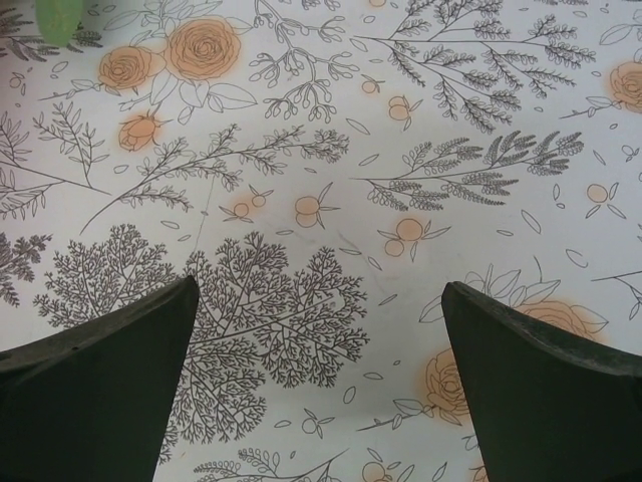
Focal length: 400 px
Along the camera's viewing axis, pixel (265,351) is 166 millimetres out.
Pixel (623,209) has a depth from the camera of 180 millimetres.
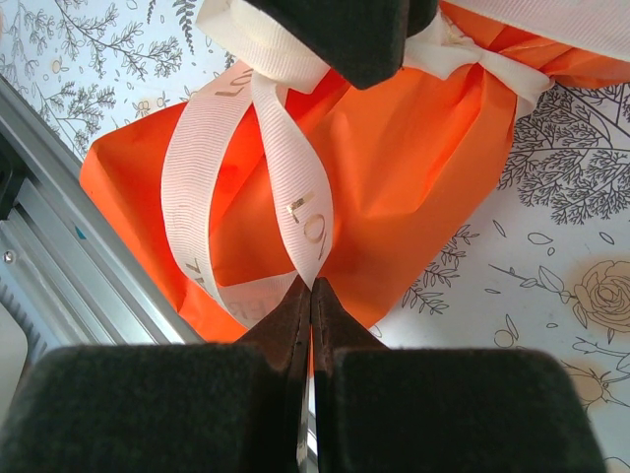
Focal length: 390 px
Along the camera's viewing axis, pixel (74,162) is 276 millimetres out.
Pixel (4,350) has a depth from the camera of 291 millimetres.
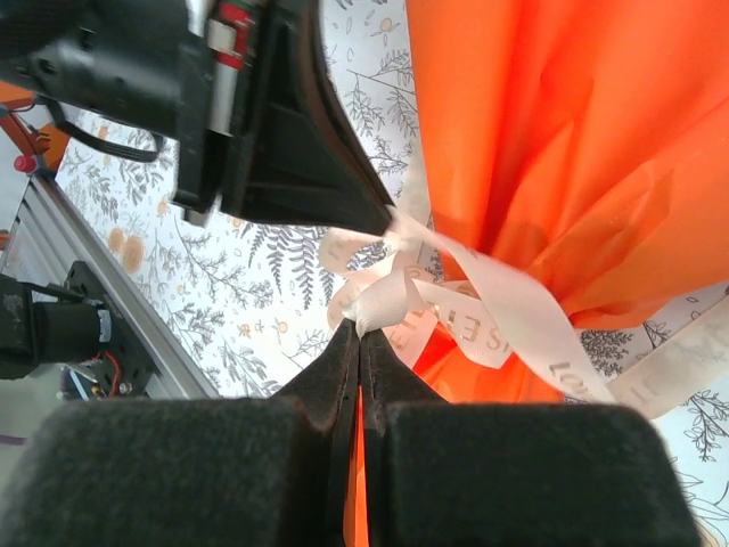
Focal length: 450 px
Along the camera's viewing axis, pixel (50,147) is 639 millimetres out.
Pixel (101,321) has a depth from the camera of 467 millimetres.
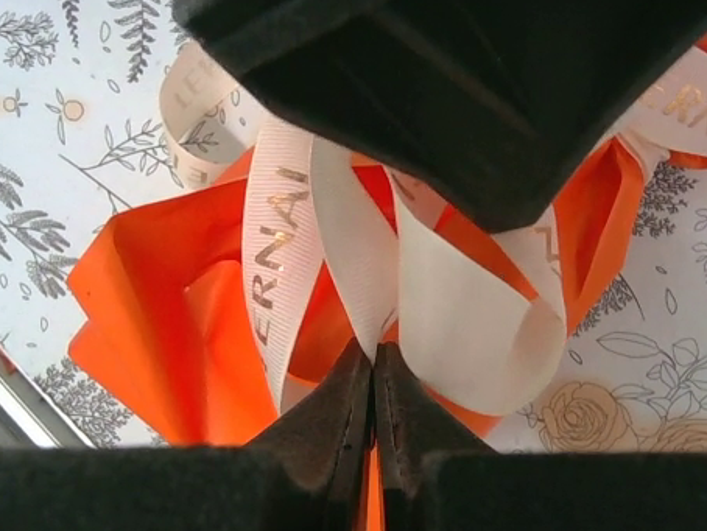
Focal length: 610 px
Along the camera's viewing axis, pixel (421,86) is 87 millimetres out.
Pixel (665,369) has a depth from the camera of 205 millimetres.
